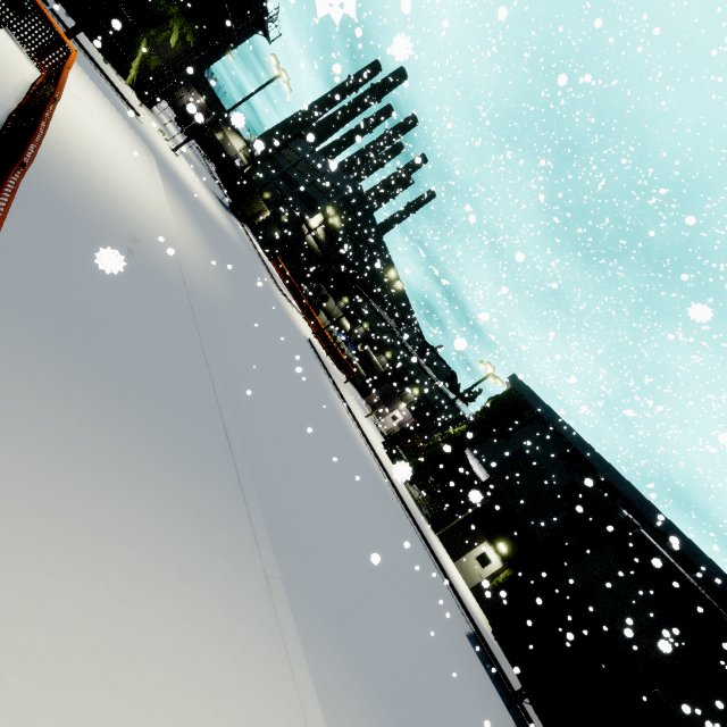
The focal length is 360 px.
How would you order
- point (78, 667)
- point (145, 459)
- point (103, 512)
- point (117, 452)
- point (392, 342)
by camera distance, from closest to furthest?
point (78, 667) < point (103, 512) < point (117, 452) < point (145, 459) < point (392, 342)

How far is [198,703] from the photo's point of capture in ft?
9.59

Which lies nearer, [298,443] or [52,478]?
[52,478]

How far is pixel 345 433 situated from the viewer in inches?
728

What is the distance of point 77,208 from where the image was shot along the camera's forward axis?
259 inches

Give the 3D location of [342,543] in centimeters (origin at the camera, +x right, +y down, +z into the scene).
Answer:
(-50, 430, 867)

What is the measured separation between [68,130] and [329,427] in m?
12.4

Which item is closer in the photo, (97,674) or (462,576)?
(97,674)

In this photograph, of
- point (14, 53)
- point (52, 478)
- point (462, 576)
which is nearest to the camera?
point (52, 478)

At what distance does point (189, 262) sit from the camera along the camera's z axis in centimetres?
1212

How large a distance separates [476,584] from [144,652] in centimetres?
2246

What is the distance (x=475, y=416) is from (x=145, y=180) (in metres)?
22.4

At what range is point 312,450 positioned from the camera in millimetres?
11344

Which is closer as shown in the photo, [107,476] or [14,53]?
[107,476]

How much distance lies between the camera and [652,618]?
17.6 m

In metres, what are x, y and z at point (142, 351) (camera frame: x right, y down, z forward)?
(-3.35, -0.18, 5.50)

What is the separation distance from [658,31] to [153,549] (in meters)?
12.3

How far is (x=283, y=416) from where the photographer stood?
10.8m

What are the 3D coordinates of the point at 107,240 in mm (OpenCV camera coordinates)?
(-4836, -2327, 6863)

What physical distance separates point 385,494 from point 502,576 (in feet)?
30.4

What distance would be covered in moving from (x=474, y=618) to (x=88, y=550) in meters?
18.2

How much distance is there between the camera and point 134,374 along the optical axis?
194 inches

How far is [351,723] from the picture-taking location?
4891 millimetres
